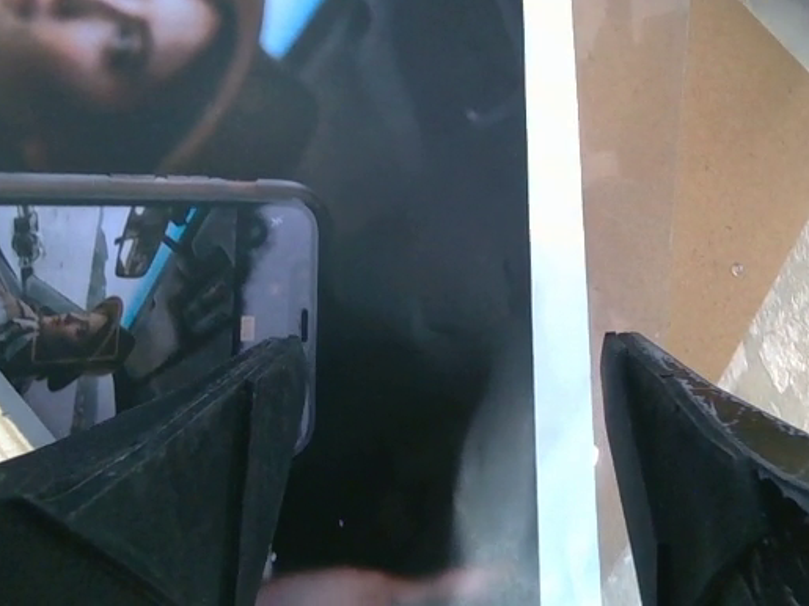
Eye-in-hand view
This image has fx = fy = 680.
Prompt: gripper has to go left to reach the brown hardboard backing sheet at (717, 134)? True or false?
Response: False

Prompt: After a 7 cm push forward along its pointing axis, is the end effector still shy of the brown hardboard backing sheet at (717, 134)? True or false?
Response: True

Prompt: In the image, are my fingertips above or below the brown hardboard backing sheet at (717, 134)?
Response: Below

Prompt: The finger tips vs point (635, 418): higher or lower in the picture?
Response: Higher

